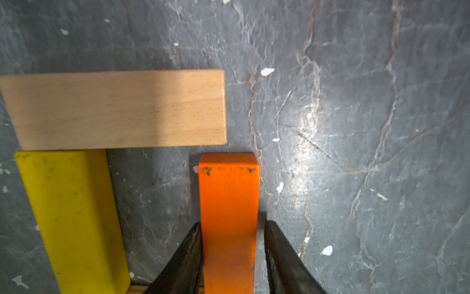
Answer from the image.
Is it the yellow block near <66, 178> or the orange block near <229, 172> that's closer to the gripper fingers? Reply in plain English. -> The orange block is nearest.
